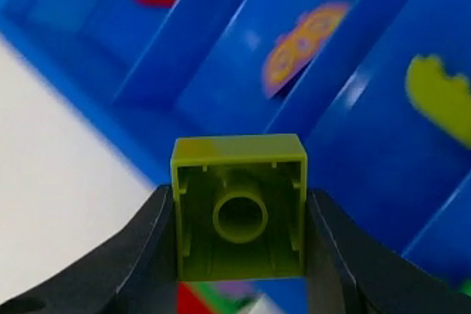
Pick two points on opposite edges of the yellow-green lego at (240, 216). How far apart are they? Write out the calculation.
Actual size ≈ 3.5 cm
Edge pixels: (238, 137), (243, 279)
Size in pixels = √((243 − 238)² + (279 − 137)²) = 142 px
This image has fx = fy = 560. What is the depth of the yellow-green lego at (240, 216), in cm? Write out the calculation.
Distance from the camera = focal length × actual size / size in pixels = 560 × 3.5 / 142 = 13.8 cm
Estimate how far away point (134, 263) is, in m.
0.090
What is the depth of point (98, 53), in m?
0.362
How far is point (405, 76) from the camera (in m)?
0.296
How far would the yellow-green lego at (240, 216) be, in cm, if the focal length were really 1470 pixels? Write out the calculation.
Distance from the camera = focal length × actual size / size in pixels = 1470 × 3.5 / 142 = 36.2 cm
